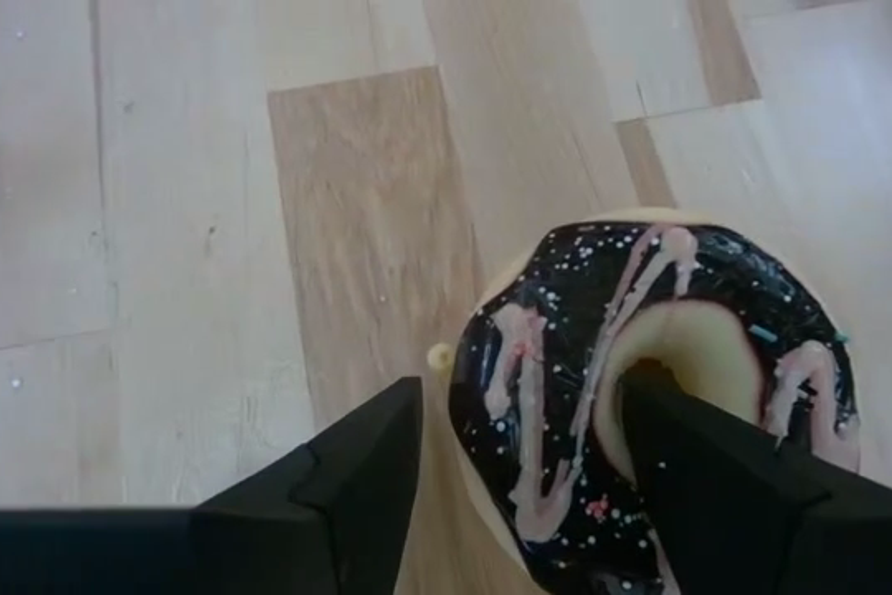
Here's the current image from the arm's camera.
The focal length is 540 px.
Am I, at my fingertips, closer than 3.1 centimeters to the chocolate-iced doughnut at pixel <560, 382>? yes
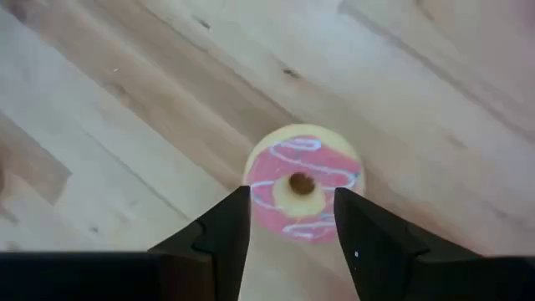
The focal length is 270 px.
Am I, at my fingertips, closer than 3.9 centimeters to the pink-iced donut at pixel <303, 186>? no
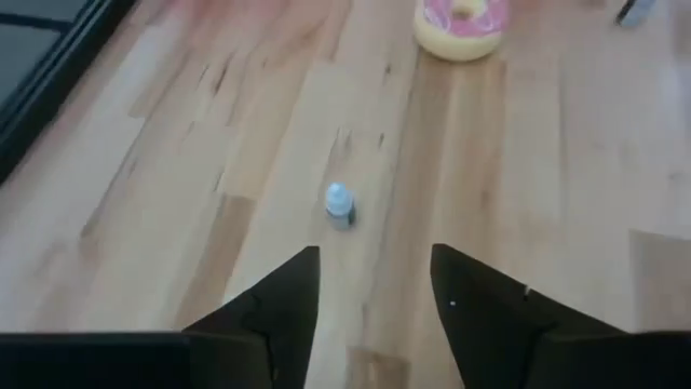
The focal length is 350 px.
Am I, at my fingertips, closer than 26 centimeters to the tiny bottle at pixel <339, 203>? yes
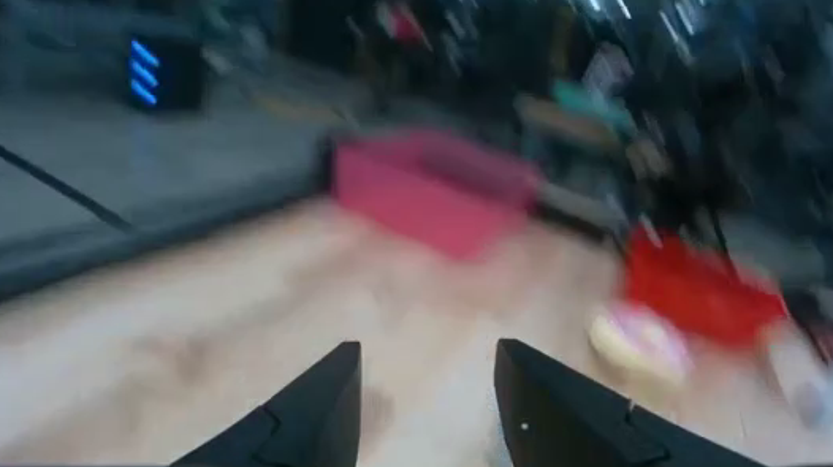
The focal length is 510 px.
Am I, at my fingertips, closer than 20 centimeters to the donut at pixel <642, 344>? no
